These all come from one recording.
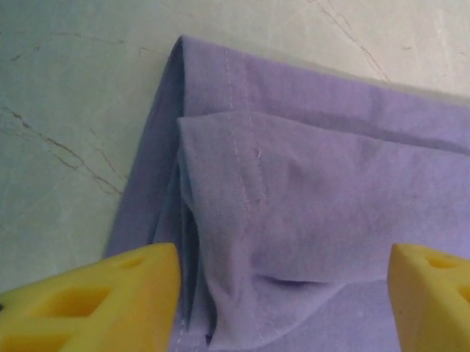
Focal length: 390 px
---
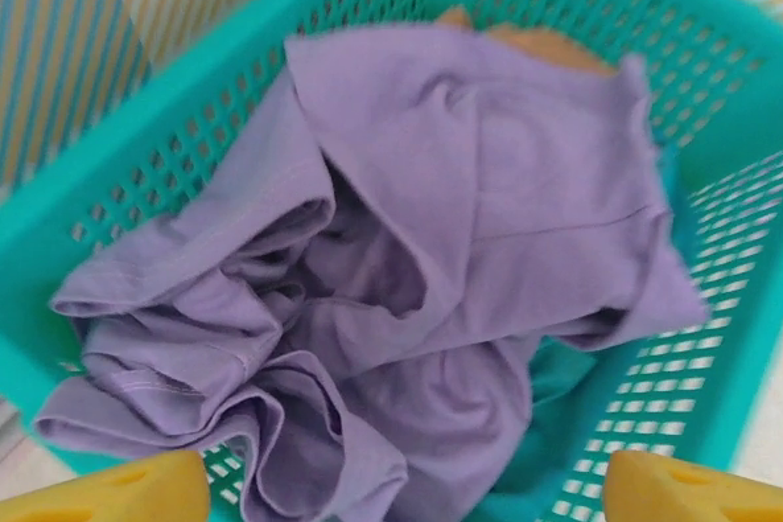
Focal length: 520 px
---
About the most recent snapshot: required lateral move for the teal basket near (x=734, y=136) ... right
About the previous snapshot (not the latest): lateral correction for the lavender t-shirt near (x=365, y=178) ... right
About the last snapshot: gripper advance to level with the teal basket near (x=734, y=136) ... 23.3 cm
